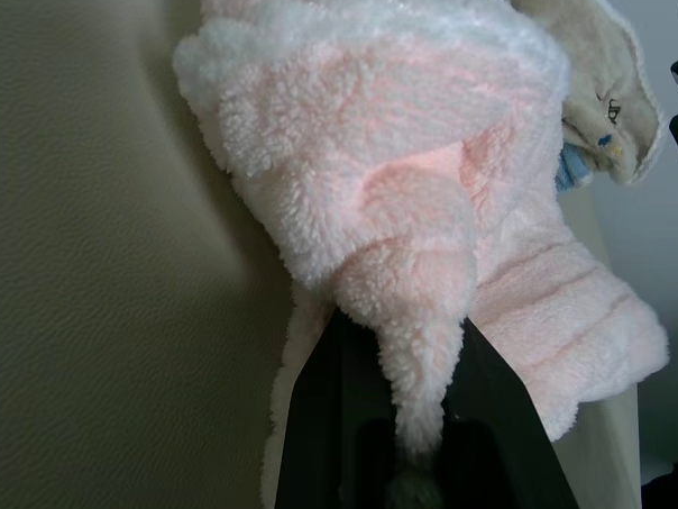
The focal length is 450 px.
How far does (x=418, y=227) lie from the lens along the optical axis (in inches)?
2.64

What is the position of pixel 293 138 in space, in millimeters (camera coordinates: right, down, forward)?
(-7, -17, 66)

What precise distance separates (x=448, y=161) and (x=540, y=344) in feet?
0.160

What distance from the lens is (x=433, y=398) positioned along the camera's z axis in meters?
0.060

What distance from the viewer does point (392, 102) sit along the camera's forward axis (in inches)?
2.72

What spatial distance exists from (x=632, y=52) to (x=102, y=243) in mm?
352

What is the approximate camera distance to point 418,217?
68 mm

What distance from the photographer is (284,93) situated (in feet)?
0.215

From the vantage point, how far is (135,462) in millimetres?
74

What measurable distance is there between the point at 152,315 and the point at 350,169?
0.150ft

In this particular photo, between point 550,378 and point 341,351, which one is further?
point 550,378

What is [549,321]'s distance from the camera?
102 mm

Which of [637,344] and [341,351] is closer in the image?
[341,351]

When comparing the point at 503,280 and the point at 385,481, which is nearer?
the point at 385,481

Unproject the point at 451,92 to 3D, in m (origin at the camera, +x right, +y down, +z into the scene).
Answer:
(0.019, -0.027, 0.073)

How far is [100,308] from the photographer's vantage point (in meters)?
0.076

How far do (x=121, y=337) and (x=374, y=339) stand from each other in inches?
1.76

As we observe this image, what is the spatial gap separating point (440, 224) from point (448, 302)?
0.040 ft

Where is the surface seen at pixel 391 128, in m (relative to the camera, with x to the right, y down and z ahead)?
(0.008, -0.020, 0.070)

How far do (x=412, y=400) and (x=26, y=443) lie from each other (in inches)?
2.32

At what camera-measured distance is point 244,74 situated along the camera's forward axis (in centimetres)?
6.7
